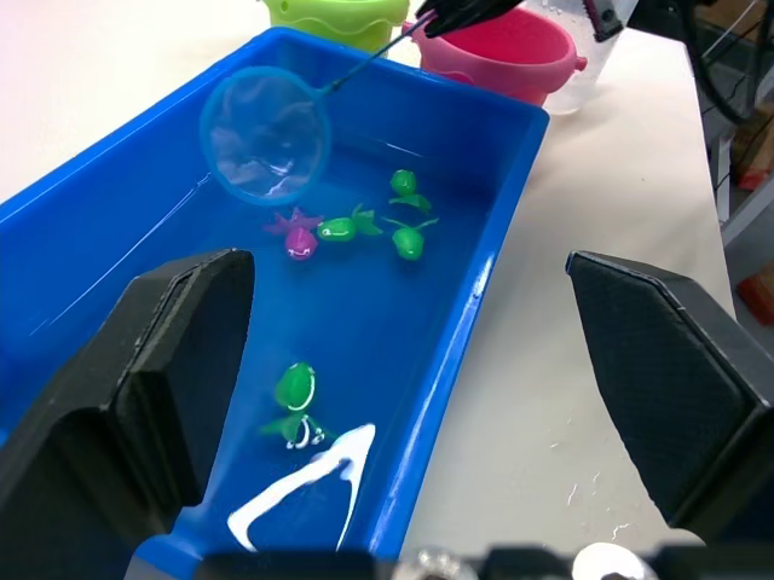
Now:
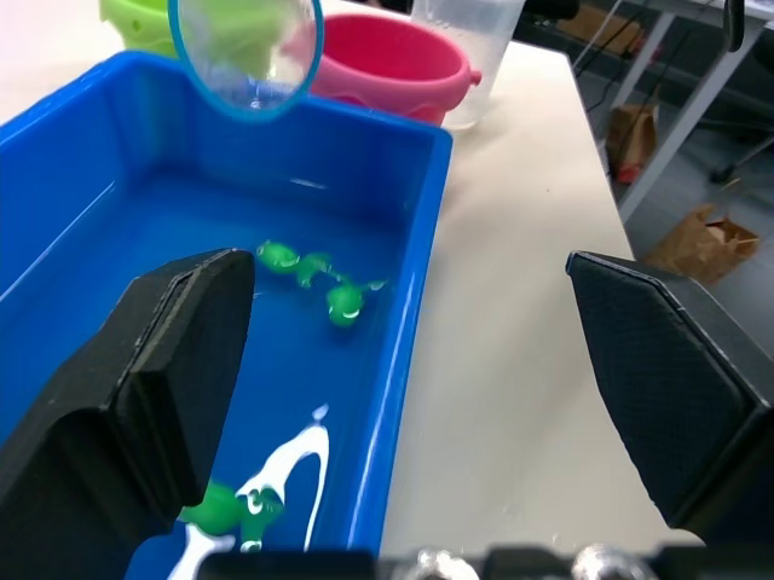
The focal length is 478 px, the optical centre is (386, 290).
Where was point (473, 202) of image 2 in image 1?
[562, 183]
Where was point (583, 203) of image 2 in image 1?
[679, 197]
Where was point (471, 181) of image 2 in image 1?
[563, 164]
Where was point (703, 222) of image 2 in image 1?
out of view
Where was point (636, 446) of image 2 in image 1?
on the gripper
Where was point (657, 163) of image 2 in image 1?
out of view
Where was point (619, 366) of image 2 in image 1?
on the gripper
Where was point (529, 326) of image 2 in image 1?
hidden
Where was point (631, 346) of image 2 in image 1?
on the gripper
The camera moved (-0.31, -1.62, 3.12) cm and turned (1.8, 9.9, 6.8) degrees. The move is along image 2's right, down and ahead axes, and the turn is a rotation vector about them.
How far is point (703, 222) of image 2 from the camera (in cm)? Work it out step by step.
Same point in image 1: out of view, so can't triangulate
Depth by eye ≈ 106.6 cm
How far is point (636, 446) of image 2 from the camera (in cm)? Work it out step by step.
Same point in image 1: it moves with the camera, so can't triangulate
Depth by eye ≈ 7.7 cm
